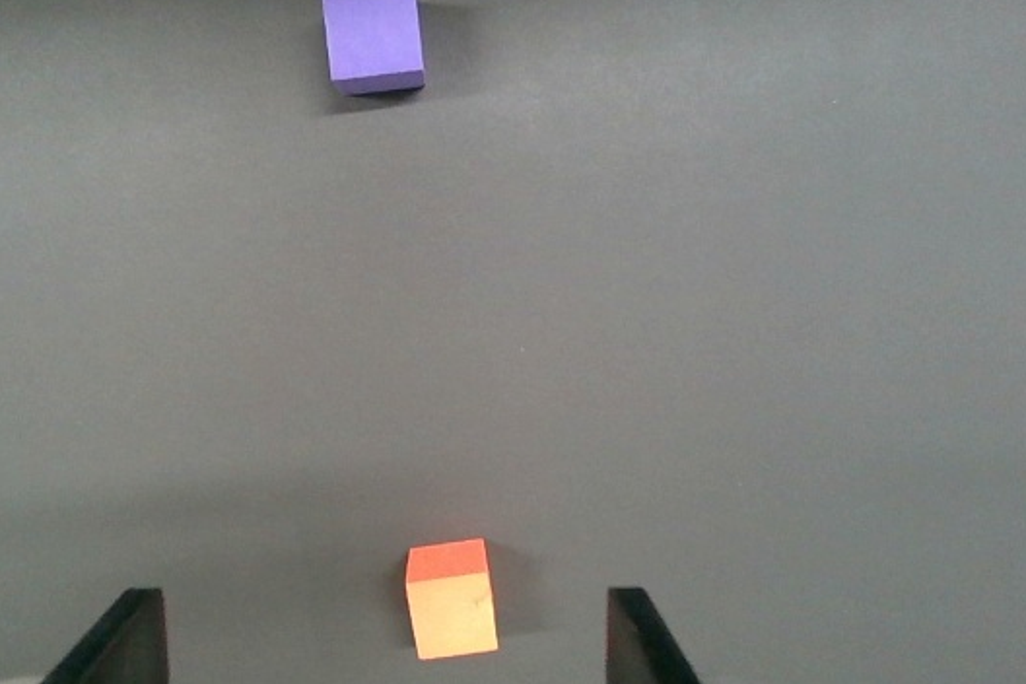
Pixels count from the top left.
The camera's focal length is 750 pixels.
Input: Scrolling through this picture from its lower end, which of the orange block at pixel x=453, y=597 or the purple block at pixel x=374, y=34 do you come across first?
(A) the purple block
(B) the orange block
Output: (B)
Input: If y increases upward from the bottom of the image, is the y of the purple block at pixel x=374, y=34 minus the y of the orange block at pixel x=453, y=597 positive or negative?
(A) positive
(B) negative
Output: (A)
